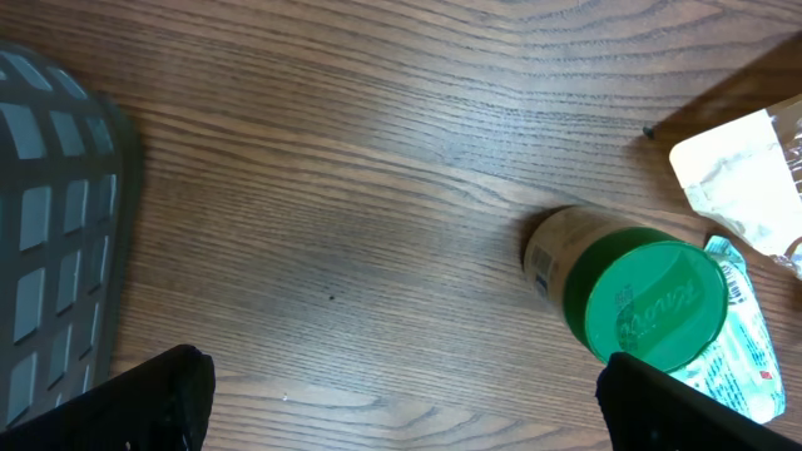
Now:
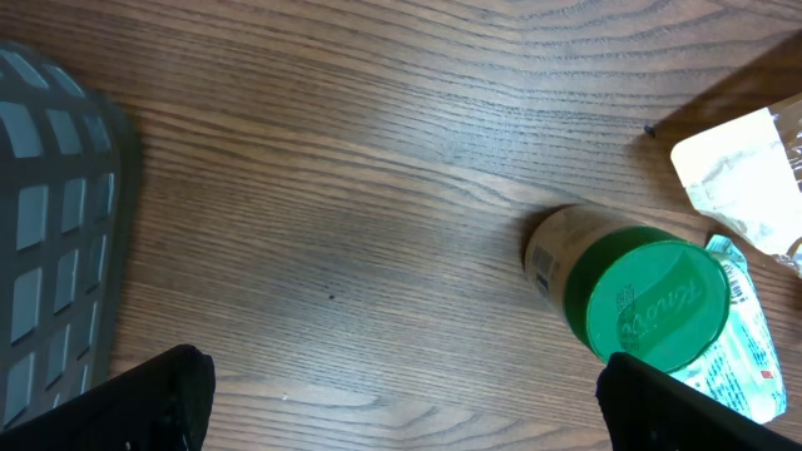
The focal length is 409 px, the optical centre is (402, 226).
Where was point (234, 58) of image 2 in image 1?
[235, 60]
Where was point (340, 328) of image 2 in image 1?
[340, 329]
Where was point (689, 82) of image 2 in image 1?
[688, 83]
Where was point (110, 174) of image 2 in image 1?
[112, 176]
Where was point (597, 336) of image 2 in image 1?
[595, 336]
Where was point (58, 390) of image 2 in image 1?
[60, 390]
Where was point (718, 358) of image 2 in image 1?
[717, 359]
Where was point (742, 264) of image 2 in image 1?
[741, 265]
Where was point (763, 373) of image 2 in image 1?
[762, 374]
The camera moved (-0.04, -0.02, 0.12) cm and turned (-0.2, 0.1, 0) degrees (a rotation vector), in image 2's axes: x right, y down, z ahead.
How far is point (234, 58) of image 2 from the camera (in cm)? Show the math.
Match in image 1: (235, 60)
Lens distortion: small
Without the rotation = (235, 60) rotated by (0.2, -0.1, 0) degrees = (234, 58)
Disparity in x = 234 - 234 = 0 px, too small to triangulate
Depth ≈ 22.5 cm
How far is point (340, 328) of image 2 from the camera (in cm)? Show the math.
Match in image 1: (340, 329)
Lens distortion: small
Without the rotation = (340, 329) rotated by (0.2, -0.1, 0) degrees = (339, 328)
Disparity in x = 339 - 340 = -1 px, too small to triangulate
Depth ≈ 26.3 cm
